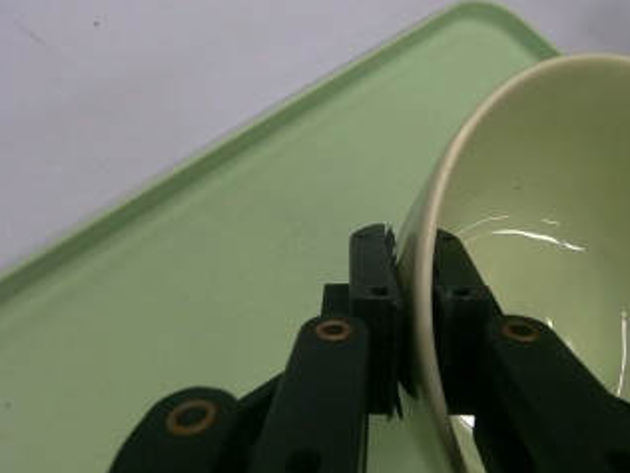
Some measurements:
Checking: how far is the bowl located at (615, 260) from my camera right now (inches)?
around 5.4 in
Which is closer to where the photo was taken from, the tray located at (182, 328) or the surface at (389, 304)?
the surface at (389, 304)
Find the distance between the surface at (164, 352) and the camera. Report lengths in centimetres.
around 16.6 cm
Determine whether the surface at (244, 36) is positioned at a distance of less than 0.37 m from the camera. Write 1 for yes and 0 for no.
1
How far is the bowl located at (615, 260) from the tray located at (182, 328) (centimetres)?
around 15.8 cm
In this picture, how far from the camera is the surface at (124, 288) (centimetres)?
around 17.3 cm
